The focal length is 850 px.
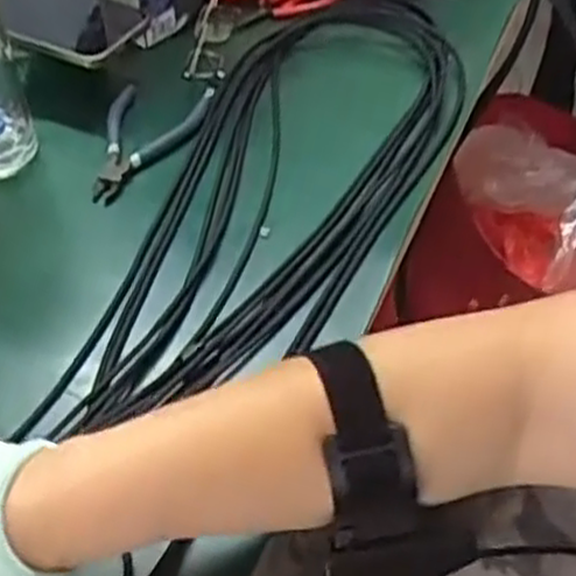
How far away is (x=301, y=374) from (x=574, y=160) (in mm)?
658

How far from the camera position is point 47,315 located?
0.555 m

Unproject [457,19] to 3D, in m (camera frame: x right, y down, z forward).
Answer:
(0.151, -0.236, 0.820)

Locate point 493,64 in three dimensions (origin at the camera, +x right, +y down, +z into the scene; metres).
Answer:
(0.195, -0.207, 0.864)

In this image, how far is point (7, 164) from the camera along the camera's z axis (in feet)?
2.079

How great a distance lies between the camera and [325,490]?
348 mm

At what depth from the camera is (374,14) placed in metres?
0.735

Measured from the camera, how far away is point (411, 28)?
0.740 metres

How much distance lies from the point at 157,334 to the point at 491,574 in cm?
23.7

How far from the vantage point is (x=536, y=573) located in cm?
38.2

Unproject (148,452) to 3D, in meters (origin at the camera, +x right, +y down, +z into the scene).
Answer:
(-0.059, 0.070, 0.348)

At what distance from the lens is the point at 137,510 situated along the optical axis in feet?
1.112

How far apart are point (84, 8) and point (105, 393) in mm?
364

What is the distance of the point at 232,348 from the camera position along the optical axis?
0.499 metres

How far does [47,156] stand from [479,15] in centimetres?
42.0

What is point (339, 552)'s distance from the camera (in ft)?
1.158

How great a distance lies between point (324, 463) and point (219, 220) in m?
0.282
